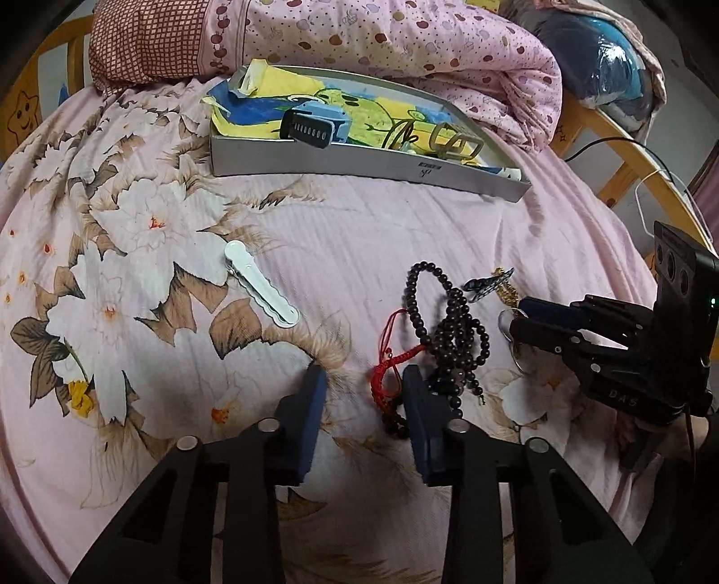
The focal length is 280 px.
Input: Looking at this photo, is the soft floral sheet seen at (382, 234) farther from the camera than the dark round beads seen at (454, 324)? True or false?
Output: True.
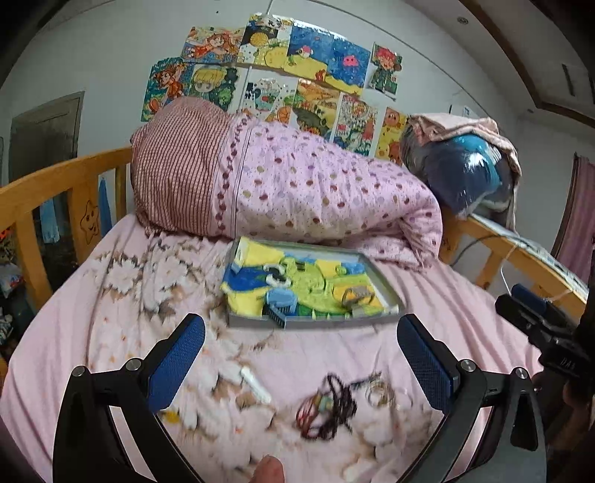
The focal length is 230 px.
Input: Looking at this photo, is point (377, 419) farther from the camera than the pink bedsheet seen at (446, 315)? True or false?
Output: False.
